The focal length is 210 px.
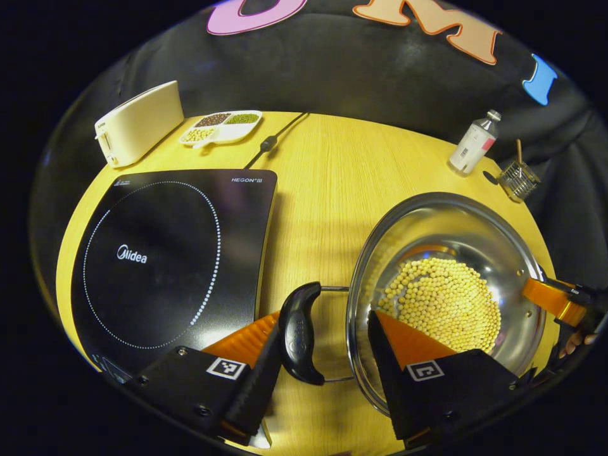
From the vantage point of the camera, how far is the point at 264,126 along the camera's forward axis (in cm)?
35.4

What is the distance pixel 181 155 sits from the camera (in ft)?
0.974

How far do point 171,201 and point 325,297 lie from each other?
7.63 inches

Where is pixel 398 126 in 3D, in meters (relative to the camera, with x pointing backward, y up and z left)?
(-0.401, 0.290, -0.223)

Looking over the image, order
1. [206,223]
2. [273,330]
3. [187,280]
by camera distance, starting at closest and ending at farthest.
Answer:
[273,330] < [187,280] < [206,223]

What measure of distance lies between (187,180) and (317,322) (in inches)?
8.63

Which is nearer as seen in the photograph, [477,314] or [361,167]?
[477,314]

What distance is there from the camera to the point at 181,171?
0.207 meters

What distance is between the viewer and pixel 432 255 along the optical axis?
0.635 feet

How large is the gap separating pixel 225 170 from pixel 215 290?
0.147 m

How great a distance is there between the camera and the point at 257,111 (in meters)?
0.379

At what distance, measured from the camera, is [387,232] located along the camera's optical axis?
0.152 m

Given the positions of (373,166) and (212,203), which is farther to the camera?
(373,166)

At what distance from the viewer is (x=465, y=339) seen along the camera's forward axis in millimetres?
137

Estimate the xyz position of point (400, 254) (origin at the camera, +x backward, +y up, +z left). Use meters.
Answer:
(-0.185, -0.031, -0.096)

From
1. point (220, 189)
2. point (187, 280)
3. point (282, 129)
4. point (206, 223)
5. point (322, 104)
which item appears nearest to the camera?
point (187, 280)

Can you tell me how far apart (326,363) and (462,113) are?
0.605 m

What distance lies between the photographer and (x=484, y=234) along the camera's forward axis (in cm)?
16.5

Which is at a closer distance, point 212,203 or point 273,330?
point 273,330

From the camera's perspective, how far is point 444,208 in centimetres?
16.6

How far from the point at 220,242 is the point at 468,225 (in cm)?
25.4

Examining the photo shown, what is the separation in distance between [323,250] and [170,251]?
152 mm

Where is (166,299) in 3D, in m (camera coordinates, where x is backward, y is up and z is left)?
(-0.128, -0.064, 0.116)
